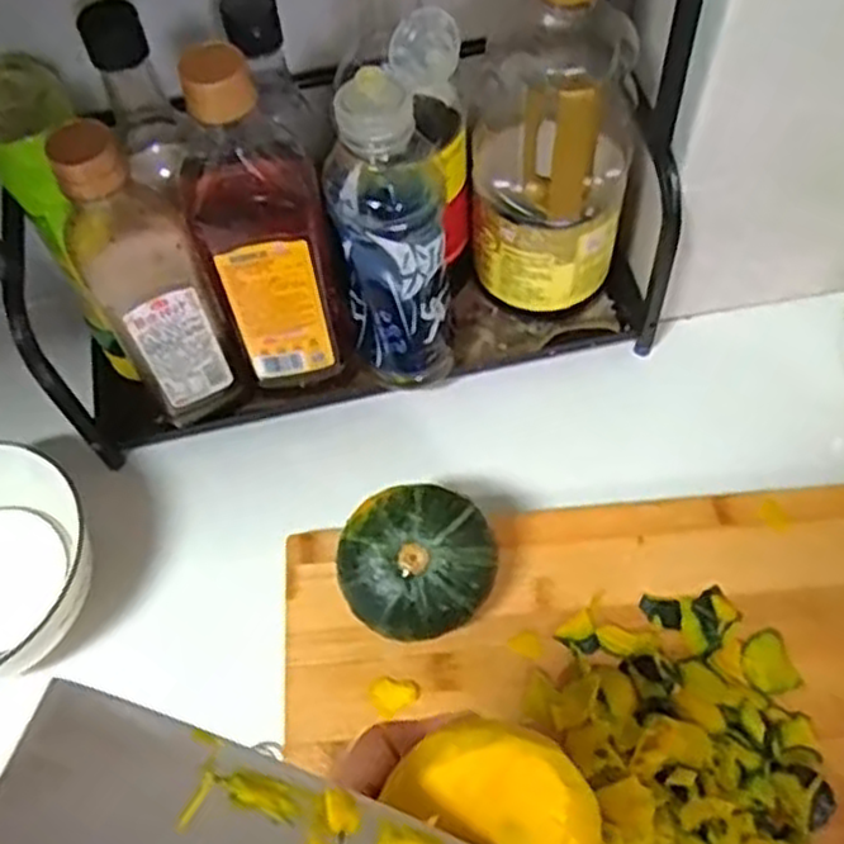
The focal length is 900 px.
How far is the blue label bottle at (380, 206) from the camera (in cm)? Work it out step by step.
Edge pixels: (360, 68), (431, 384)
True size ≈ 19.7 cm
Apparent size = √((431 − 360)² + (384 − 68)²) = 324 px
Depth = focal length × true size / apparent size = 900 × 19.7 / 324 = 54.7 cm
